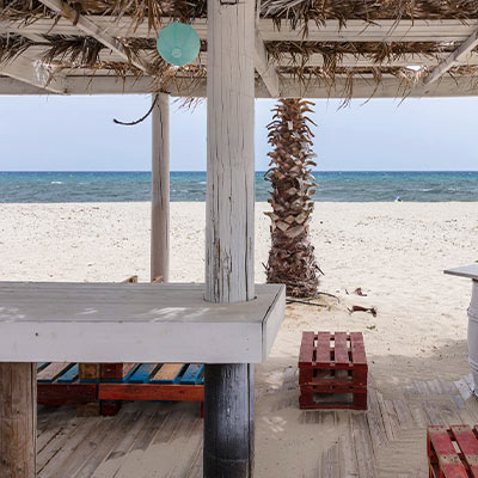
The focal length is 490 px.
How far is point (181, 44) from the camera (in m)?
2.207
